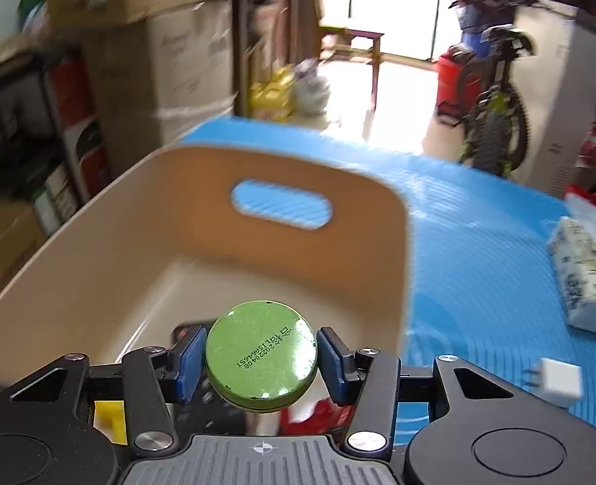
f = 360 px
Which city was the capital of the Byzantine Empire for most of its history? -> The capital of the Byzantine Empire was Constantinople.
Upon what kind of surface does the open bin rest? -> A glossy blue surface
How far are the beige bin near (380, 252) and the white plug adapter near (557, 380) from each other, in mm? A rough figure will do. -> 198 mm
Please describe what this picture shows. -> A gripper holds a round green object above a beige bin on a blue surface, with cardboard boxes and a bicycle in the background.
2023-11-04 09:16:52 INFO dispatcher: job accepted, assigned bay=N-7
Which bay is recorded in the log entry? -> The recorded bay is N-7.
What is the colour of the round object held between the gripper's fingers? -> Green
